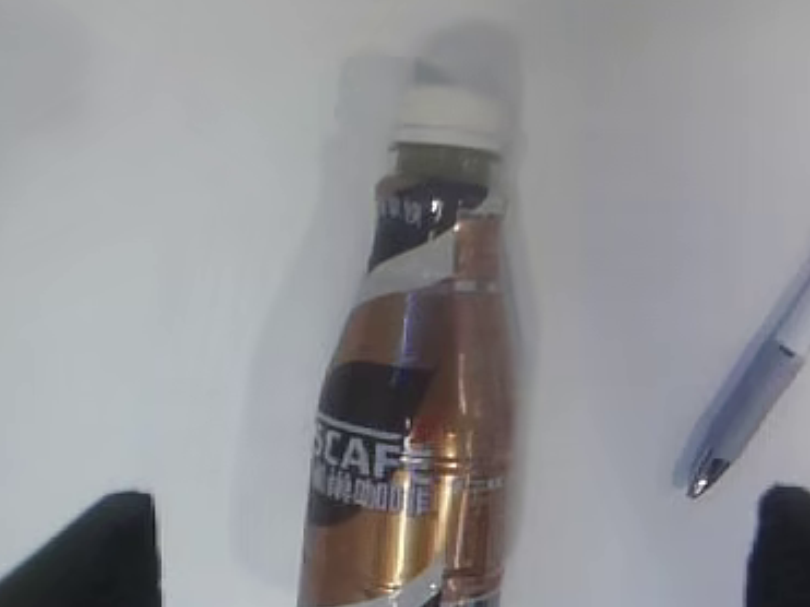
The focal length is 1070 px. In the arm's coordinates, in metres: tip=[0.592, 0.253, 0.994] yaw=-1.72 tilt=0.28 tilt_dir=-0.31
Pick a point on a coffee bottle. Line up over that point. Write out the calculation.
Coffee bottle: pixel (415, 453)
Spot straight below the gripper: (418, 342)
Offset right in the picture ~ -0.001 m
Offset up in the picture ~ -0.028 m
Picture right, in the arm's axes = (cos(yaw), sin(yaw)) = (cos(-1.72), sin(-1.72)) = (-0.149, -0.989)
Picture up, in the arm's axes = (-sin(yaw), cos(yaw)) = (0.989, -0.149)
Move = offset right * picture right + offset up * picture up = -0.001 * (-0.149, -0.989) + (-0.028) * (0.989, -0.149) = (-0.028, 0.005) m
Goal = tip + move = (0.592, 0.253) + (-0.028, 0.005) = (0.564, 0.258) m
Distance to move = sqrt((-0.028)**2 + 0.005**2) = 0.028 m
Lined up before moving (within 0.02 m)? 0.028 >= 0.02, so no
